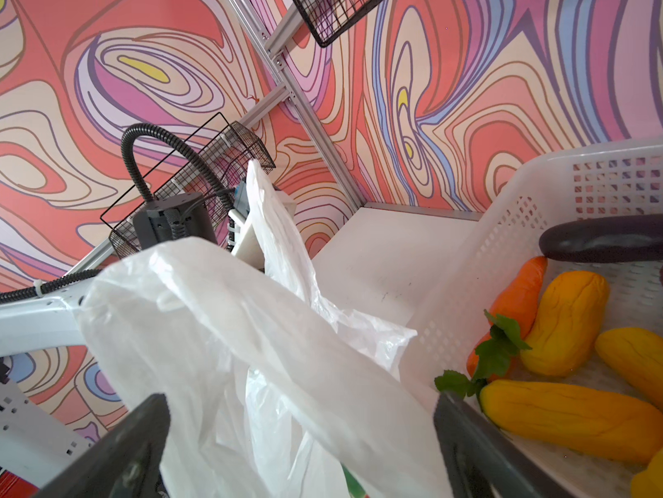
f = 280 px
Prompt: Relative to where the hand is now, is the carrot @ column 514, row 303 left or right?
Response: right

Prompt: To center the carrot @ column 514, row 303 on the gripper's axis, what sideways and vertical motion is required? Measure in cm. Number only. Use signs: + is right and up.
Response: +23.4, -9.8

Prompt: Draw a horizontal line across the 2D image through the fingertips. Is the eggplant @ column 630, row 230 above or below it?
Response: above

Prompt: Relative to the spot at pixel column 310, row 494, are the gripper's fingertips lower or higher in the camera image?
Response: higher

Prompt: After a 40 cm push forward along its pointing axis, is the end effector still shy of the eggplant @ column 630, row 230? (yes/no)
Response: no

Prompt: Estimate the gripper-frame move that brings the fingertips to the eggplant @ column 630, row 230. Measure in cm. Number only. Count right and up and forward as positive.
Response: +35.7, -3.1, +20.9

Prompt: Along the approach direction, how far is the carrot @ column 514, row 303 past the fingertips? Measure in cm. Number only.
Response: 17.9

